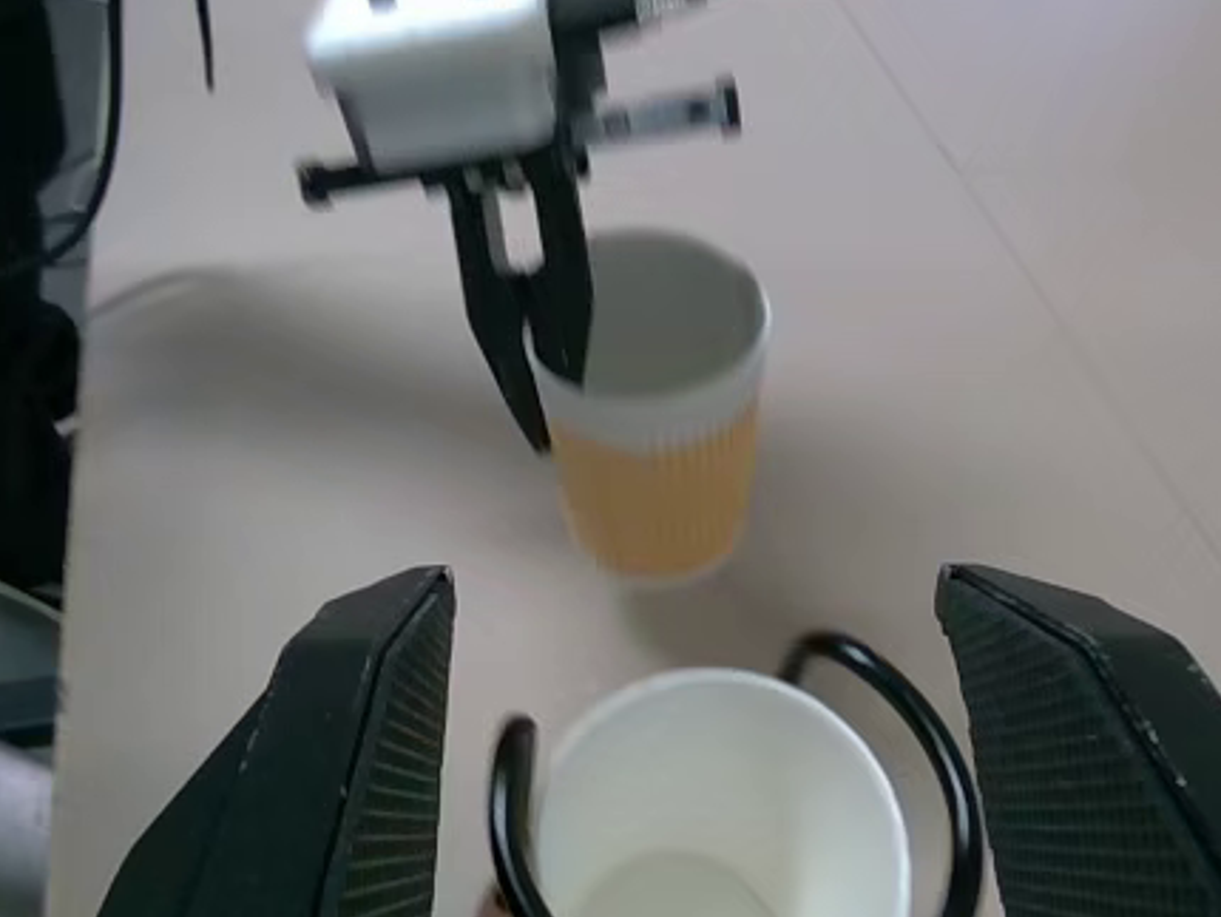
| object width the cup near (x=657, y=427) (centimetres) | 5.9 |
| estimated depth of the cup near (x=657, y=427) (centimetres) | 29.7 |
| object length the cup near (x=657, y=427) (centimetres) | 10.4 |
